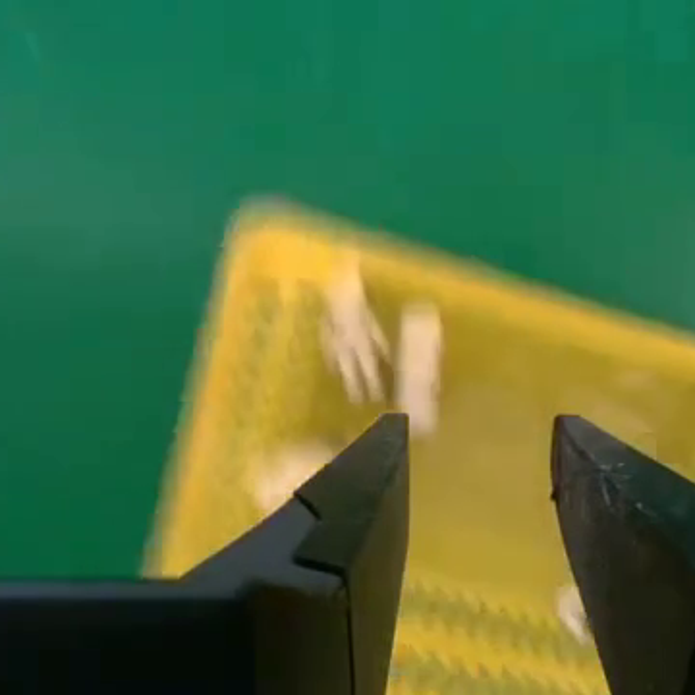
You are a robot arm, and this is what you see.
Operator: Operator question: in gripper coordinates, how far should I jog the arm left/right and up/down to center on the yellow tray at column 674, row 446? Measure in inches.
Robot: It's 2.5 inches right and 1.7 inches down.
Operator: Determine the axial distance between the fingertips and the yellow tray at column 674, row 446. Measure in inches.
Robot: Around 3.0 inches forward.
